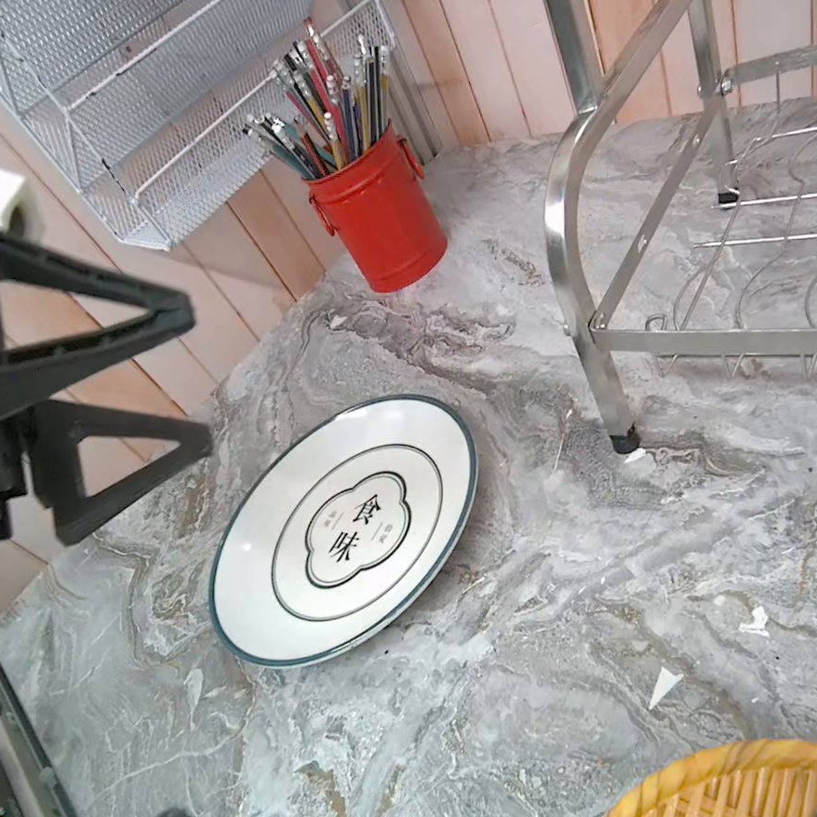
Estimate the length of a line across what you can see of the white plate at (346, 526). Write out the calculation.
True span ≈ 20.4 cm
Edge pixels: (229, 645), (458, 416)
Span in pixels = √((458 - 229)² + (645 - 416)²) = 324 px
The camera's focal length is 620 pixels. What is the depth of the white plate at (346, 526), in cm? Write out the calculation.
Distance from the camera = focal length × true span / span in pixels = 620 × 20.4 / 324 = 39.0 cm
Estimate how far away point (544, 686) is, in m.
0.302
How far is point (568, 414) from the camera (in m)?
0.412
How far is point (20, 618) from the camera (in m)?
0.535
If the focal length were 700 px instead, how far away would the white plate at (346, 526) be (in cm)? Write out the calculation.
Distance from the camera = focal length × true span / span in pixels = 700 × 20.4 / 324 = 44.1 cm
